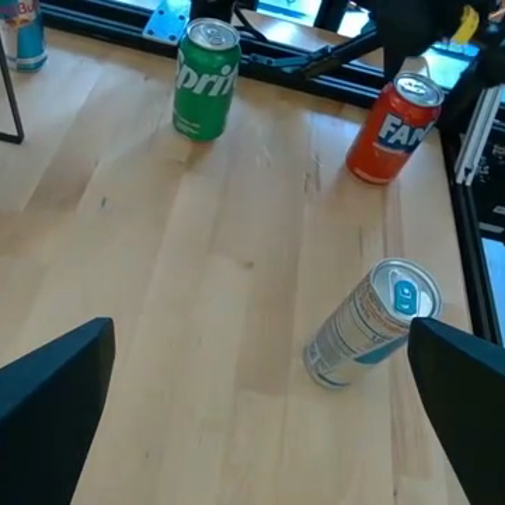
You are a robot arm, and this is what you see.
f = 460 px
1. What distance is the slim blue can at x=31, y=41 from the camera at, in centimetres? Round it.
54 cm
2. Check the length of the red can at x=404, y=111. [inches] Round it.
5 in
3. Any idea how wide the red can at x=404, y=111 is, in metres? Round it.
0.06 m
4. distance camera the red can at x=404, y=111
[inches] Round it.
18 in
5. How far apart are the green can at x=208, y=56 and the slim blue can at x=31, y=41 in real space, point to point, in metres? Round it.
0.24 m
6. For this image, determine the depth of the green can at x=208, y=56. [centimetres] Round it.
45 cm
